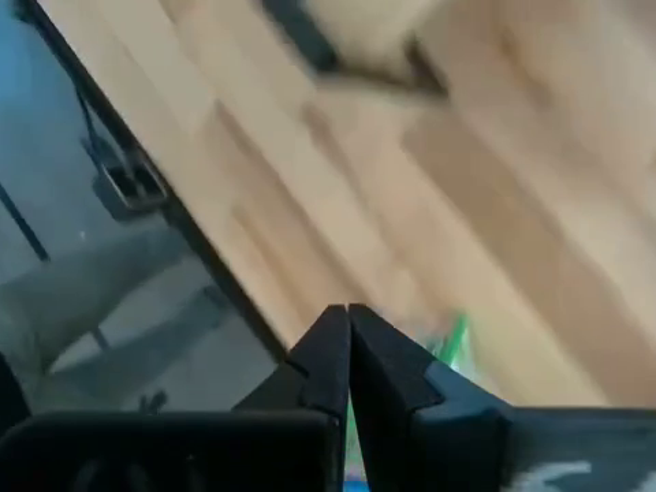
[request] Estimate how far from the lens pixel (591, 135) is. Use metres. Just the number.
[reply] 0.258
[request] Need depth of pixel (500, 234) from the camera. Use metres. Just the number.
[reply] 0.290
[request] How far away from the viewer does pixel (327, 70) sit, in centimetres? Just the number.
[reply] 31.1
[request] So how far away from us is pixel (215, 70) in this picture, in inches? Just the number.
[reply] 13.7
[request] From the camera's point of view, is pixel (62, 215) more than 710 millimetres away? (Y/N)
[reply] Y
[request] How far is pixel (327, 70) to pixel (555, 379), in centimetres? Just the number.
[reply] 25.8
